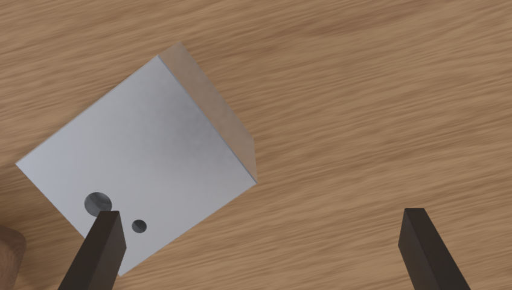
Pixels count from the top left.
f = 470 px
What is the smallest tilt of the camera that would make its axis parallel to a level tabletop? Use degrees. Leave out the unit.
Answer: 73
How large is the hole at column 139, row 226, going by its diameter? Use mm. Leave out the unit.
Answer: 6
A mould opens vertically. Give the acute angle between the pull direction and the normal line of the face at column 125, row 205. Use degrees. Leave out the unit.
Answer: 0
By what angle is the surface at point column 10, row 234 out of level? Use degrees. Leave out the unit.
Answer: 90
